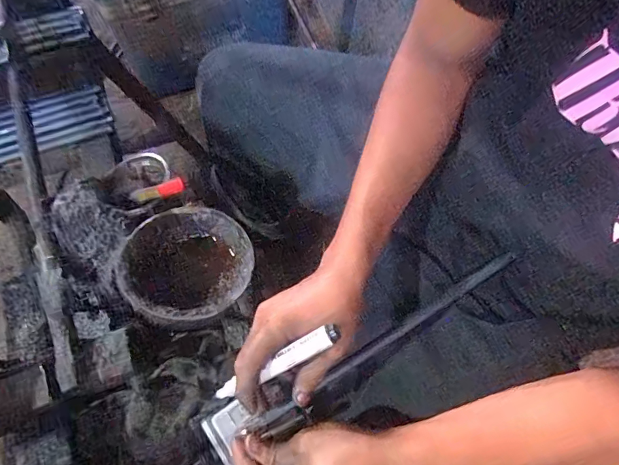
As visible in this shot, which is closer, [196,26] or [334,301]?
[334,301]

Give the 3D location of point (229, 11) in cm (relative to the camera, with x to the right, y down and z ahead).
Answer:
(-20.8, -57.6, 107.1)

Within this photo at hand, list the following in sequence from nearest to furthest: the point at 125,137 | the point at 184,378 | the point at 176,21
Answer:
the point at 184,378 → the point at 125,137 → the point at 176,21

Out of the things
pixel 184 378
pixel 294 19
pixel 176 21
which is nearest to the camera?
pixel 184 378

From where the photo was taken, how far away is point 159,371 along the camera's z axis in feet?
1.25

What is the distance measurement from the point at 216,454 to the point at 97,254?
0.725ft

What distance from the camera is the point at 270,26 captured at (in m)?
1.17

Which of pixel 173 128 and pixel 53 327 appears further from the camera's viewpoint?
pixel 173 128

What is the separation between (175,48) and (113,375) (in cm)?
100.2

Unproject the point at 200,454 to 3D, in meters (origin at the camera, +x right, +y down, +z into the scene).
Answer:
(-0.104, 0.211, 0.390)

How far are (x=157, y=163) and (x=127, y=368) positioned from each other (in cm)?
23.0

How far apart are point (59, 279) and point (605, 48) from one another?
1.424 feet

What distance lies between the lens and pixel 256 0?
1.09 metres

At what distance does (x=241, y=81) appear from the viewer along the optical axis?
2.231ft

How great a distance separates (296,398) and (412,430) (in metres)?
0.10

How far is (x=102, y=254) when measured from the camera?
0.40 metres

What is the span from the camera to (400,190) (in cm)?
40.2

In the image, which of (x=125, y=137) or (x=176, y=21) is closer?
(x=125, y=137)

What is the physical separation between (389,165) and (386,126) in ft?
0.13

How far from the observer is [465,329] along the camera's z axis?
39.2cm

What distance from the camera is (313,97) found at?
30.99 inches

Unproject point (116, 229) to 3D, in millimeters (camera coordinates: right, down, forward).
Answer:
(-192, -3, 409)

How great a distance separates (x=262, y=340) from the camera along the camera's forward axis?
0.34 m
